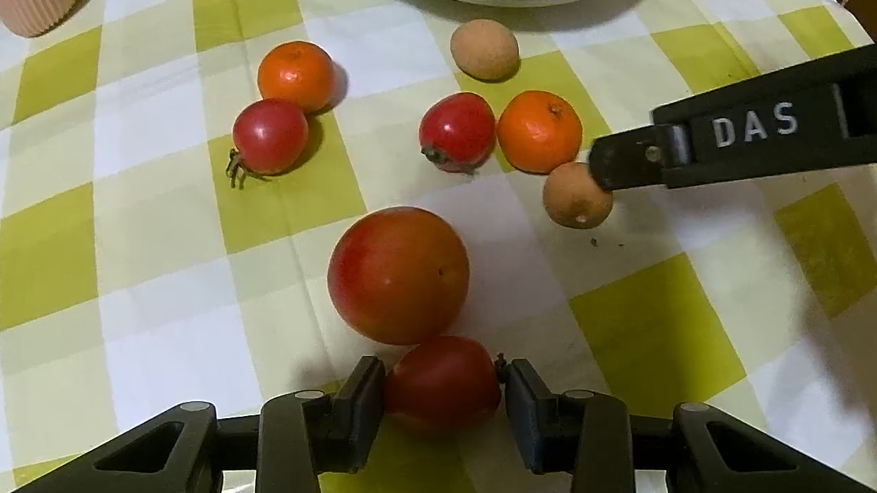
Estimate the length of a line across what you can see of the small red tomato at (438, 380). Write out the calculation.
True span ≈ 2.7 cm
Edges: (429, 340), (450, 432)
Span in pixels = √((450 − 429)² + (432 − 340)²) = 94 px
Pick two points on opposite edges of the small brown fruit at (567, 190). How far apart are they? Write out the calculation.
True span ≈ 2.7 cm
Edges: (550, 172), (599, 225)
Span in pixels = √((599 − 550)² + (225 − 172)²) = 72 px
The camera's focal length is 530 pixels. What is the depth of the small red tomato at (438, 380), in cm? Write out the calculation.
Distance = focal length × true span ÷ span in pixels = 530 × 2.7 ÷ 94 = 15.2 cm
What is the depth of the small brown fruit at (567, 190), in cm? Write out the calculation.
Distance = focal length × true span ÷ span in pixels = 530 × 2.7 ÷ 72 = 19.9 cm
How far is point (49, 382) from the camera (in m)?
0.153
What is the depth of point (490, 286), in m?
0.188
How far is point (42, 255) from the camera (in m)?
0.174
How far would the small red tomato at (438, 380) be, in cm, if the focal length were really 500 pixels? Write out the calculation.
Distance = focal length × true span ÷ span in pixels = 500 × 2.7 ÷ 94 = 14.4 cm
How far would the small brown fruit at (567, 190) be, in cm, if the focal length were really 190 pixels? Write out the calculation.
Distance = focal length × true span ÷ span in pixels = 190 × 2.7 ÷ 72 = 7.1 cm
